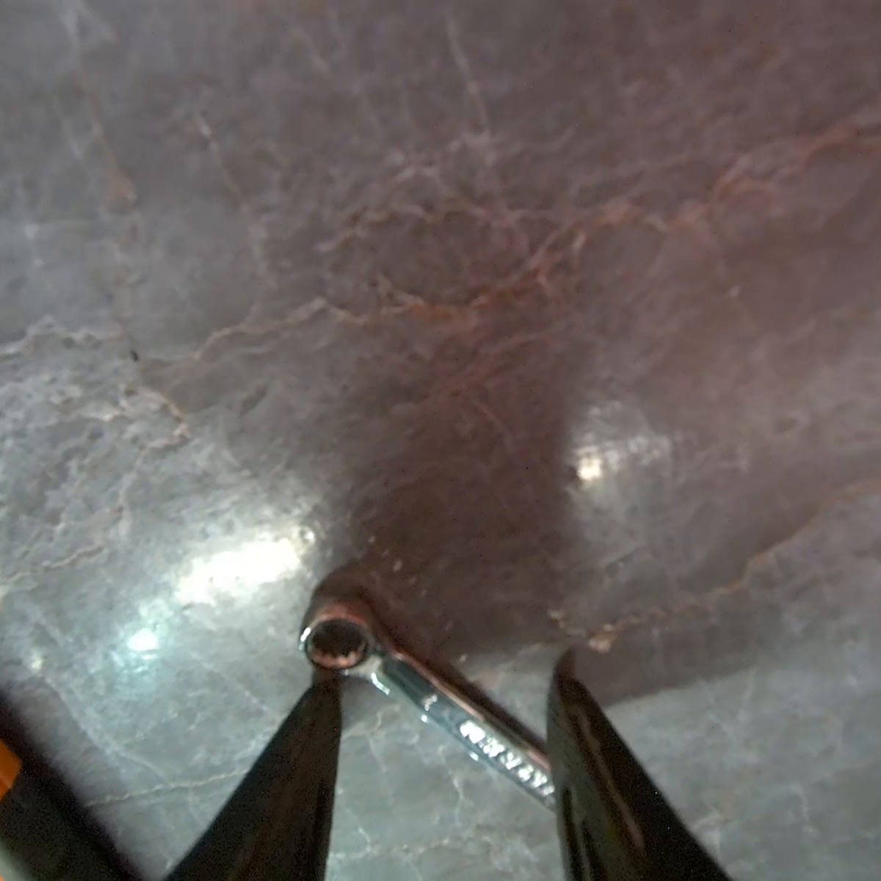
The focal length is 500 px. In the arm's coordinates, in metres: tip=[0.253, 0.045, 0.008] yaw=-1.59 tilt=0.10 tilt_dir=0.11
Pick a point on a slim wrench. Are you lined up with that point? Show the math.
Slim wrench: pixel (346, 644)
Spot straight below the gripper: (441, 711)
Gap right in the picture ≈ -0.017 m
Gap up in the picture ≈ 0.017 m
Picture right, in the arm's axes = (cos(yaw), sin(yaw)) = (cos(-1.59), sin(-1.59)) = (-0.019, -1.000)
Picture up, in the arm's axes = (-sin(yaw), cos(yaw)) = (1.000, -0.019)
Move = gap right · picture right + gap up · picture up = -0.017 · (-0.019, -1.000) + 0.017 · (1.000, -0.019) = (0.017, 0.017) m
Goal = tip + move = (0.253, 0.045) + (0.017, 0.017) = (0.270, 0.062) m
Length of the move = √(0.017² + 0.017²) = 0.024 m
Lined up (within 0.02 m)? 0.024 ≥ 0.02, so no
